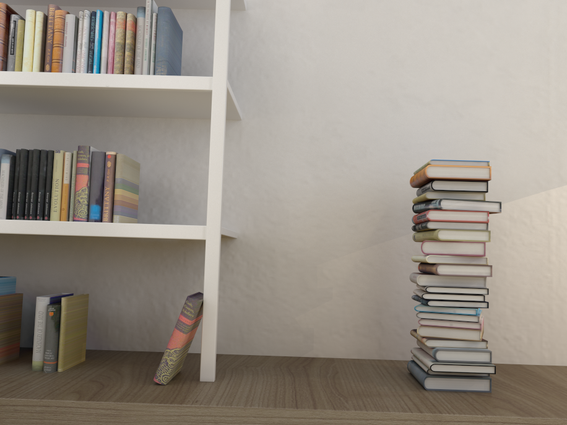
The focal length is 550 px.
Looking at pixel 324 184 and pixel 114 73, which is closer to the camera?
pixel 114 73

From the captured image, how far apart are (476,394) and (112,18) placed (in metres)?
1.62

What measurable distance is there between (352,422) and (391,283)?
81 centimetres

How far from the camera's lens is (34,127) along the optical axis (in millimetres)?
2188

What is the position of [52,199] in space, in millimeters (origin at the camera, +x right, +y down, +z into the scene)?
(-736, -41, 1762)

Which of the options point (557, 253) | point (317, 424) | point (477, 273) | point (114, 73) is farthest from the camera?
point (557, 253)

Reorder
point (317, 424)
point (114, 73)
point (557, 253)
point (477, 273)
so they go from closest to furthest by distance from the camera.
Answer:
point (317, 424)
point (477, 273)
point (114, 73)
point (557, 253)

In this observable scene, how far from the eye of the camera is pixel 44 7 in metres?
2.23

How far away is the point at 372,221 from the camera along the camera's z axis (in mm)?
2117

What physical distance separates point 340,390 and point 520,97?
1.35m

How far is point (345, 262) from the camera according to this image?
211 centimetres

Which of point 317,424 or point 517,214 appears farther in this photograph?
point 517,214

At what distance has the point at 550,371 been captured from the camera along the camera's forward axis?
194 centimetres

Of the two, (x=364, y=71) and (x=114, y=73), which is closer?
(x=114, y=73)

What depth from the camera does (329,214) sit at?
2.12 metres

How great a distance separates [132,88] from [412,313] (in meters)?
1.29

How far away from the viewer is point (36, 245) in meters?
2.15

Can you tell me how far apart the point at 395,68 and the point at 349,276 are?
0.84 m

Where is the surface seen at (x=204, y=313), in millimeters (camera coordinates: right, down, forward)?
(-237, 305, 1654)

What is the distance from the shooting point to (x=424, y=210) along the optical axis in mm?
1775

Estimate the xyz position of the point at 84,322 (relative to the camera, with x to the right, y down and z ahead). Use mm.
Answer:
(-681, 377, 1891)

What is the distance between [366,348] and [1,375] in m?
1.24

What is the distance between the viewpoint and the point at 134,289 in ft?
6.98
